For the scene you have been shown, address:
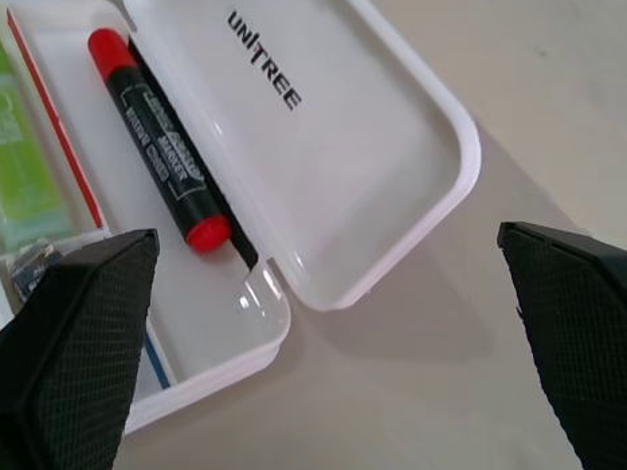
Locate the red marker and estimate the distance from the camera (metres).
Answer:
(160, 141), 0.203 metres

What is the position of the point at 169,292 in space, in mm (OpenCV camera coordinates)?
(-50, 20, 184)

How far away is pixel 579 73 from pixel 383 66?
1.070ft

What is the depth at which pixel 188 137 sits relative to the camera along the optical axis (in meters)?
0.210

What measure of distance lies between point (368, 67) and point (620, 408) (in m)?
0.111

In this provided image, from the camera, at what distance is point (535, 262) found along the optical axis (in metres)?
0.092

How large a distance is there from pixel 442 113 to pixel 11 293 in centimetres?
13.6

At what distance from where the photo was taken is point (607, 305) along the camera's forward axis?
7.3 cm

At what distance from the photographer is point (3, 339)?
6.3 centimetres

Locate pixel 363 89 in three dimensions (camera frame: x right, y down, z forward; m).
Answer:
(0.015, -0.043, 0.156)

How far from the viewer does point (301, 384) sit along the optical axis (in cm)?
18.1

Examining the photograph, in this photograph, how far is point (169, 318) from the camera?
0.584 feet

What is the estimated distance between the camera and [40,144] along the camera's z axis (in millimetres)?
193

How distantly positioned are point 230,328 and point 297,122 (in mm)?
74

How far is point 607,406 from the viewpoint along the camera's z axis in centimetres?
7.3

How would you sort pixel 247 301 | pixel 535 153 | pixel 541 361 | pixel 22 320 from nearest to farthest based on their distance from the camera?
1. pixel 22 320
2. pixel 541 361
3. pixel 247 301
4. pixel 535 153

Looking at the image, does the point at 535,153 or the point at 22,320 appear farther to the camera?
the point at 535,153
